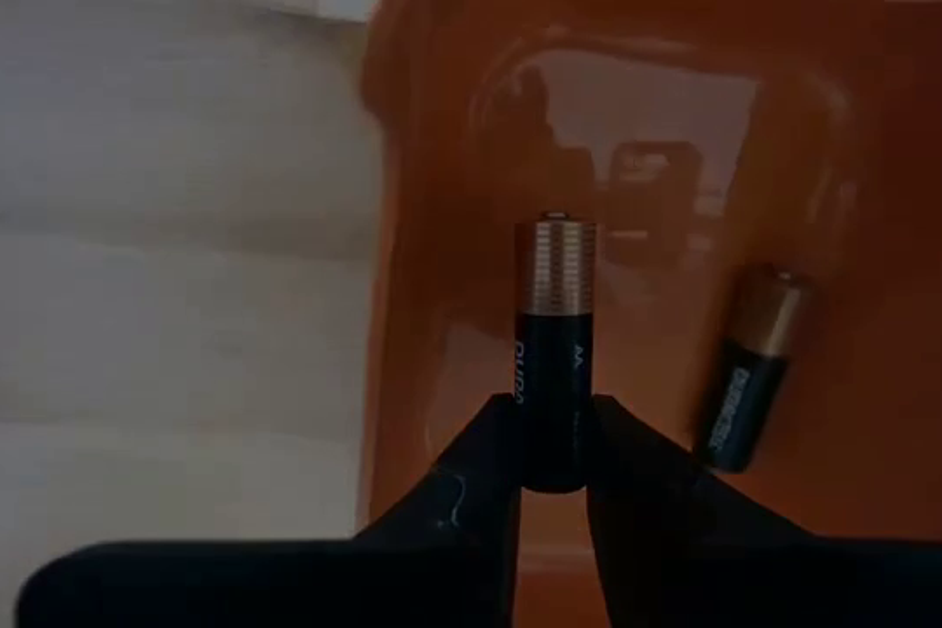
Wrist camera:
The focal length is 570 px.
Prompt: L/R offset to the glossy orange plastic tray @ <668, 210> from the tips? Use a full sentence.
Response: Seen from the wrist camera, the glossy orange plastic tray @ <668, 210> is offset from the fingertips by 1.0 inches to the right.

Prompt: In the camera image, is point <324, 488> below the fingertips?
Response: Yes.

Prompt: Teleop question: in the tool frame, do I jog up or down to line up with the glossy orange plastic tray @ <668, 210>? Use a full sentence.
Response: In the end effector's frame, pointing straight at the glossy orange plastic tray @ <668, 210> requires the gripper to move up.

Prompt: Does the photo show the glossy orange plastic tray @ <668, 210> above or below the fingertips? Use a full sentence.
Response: The glossy orange plastic tray @ <668, 210> appears above the fingertips in the photo.

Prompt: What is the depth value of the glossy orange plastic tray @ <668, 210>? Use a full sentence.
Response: From the lens, the glossy orange plastic tray @ <668, 210> is about 4.7 inches away.

